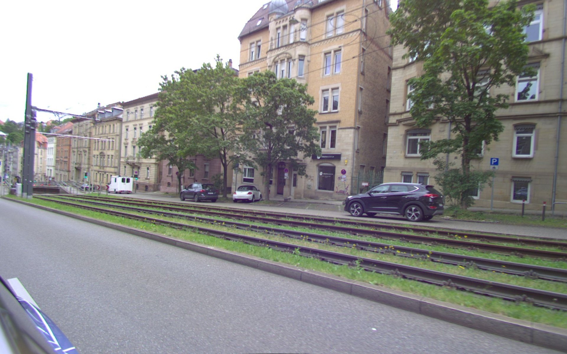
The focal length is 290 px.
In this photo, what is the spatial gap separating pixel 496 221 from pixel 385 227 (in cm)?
694

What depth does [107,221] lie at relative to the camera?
977 cm

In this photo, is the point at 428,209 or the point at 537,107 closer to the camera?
the point at 428,209

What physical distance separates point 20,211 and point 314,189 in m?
20.6

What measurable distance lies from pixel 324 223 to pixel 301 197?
58.9ft

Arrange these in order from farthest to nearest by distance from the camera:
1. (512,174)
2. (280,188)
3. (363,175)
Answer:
(280,188) → (363,175) → (512,174)

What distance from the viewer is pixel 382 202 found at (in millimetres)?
13335

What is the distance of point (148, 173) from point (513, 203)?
162 feet

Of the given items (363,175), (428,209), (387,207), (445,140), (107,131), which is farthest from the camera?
(107,131)

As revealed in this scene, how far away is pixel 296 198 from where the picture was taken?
28429 mm

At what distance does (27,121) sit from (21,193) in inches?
253

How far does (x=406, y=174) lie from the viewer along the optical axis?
22.0 m

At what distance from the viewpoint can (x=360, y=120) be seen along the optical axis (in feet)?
84.1

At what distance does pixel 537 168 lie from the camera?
1711cm

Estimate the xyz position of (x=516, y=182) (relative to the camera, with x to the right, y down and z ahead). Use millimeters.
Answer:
(14347, 395, 17832)

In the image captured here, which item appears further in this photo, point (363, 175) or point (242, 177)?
point (242, 177)

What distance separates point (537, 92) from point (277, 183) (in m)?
21.0

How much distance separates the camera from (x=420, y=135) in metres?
21.8

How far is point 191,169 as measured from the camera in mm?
35378

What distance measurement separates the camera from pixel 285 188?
29.3m

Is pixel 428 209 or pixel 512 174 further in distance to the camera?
pixel 512 174

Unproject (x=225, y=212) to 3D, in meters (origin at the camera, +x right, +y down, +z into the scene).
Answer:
(-2.35, 1.55, 12.85)

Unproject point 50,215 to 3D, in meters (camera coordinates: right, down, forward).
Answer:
(-9.94, 1.66, 12.83)
